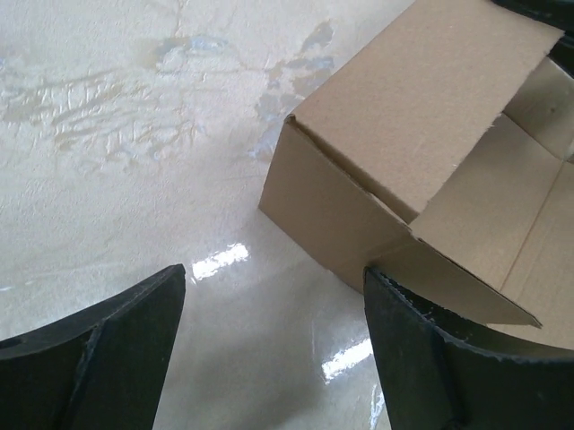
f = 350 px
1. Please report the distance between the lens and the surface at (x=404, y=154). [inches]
Maybe 4.1 inches.
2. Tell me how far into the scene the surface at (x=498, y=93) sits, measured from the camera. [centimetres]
It's about 11.6 centimetres away.
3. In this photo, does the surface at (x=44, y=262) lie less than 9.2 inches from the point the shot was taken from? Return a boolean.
True
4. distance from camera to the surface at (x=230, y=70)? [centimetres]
21.1 centimetres.
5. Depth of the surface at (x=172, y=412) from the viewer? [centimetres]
Close to 15.6 centimetres.
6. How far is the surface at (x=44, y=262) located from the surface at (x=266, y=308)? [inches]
~4.2 inches
